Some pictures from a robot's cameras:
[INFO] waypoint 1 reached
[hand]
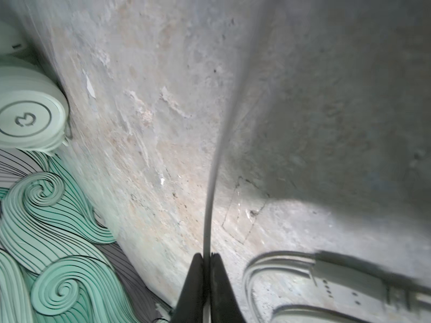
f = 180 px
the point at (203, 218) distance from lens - 149 millimetres
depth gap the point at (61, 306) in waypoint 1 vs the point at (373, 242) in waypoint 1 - 465 millimetres
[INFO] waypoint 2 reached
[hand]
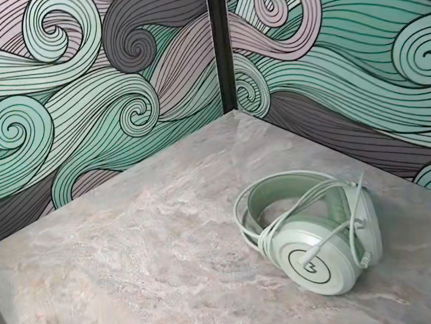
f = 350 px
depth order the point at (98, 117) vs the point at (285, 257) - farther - the point at (98, 117)
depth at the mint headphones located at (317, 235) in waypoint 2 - 479 millimetres
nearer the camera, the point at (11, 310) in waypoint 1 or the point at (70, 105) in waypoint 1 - the point at (70, 105) in waypoint 1
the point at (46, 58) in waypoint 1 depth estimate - 213 millimetres
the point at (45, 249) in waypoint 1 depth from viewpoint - 546 millimetres
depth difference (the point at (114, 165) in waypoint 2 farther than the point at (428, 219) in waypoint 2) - 244 millimetres
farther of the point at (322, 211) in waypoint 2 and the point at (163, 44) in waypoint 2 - the point at (163, 44) in waypoint 2
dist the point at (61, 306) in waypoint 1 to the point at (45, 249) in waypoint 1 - 168 millimetres
